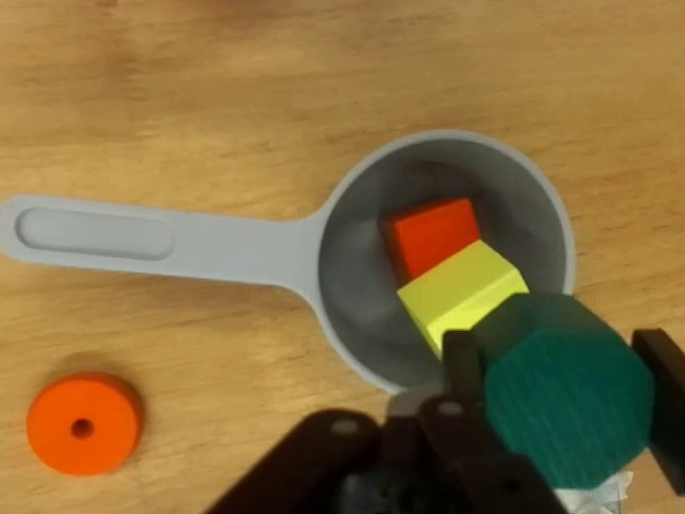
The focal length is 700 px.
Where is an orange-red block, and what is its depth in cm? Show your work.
Position in the image: (436, 235)
Opposite edges: (391, 252), (476, 221)
Apparent size = √((476 - 391)² + (252 - 221)²) = 90 px
Real size ≈ 3.1 cm
Distance = focal length · real size / apparent size = 700 · 3.1 / 90 = 24.1 cm
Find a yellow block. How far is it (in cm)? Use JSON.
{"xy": [464, 290], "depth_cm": 21.7}
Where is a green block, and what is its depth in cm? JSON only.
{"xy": [567, 415], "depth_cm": 15.6}
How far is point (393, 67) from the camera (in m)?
0.26
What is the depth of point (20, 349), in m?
0.25
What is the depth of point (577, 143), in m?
0.29
